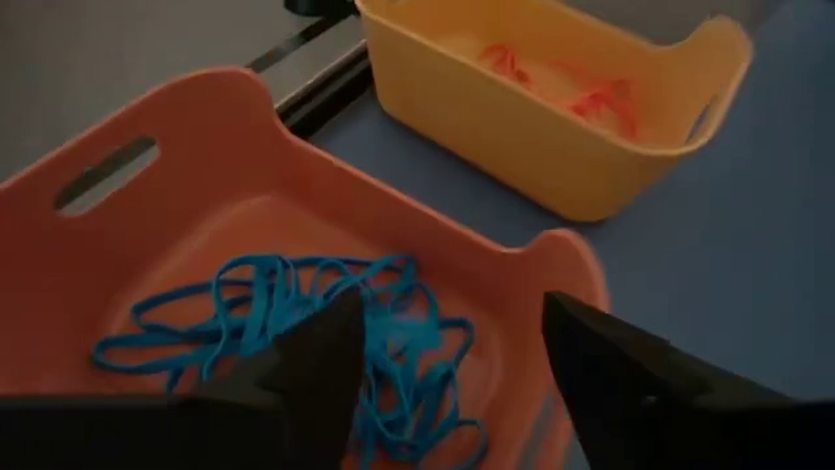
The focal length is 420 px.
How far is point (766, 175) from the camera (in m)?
0.29
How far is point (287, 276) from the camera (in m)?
0.21
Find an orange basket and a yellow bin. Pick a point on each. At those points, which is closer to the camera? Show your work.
Orange basket: at (239, 193), depth ~ 23.9 cm
Yellow bin: at (581, 169), depth ~ 21.5 cm
Depths: 21.5 < 23.9
Closer: yellow bin
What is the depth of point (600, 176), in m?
0.21
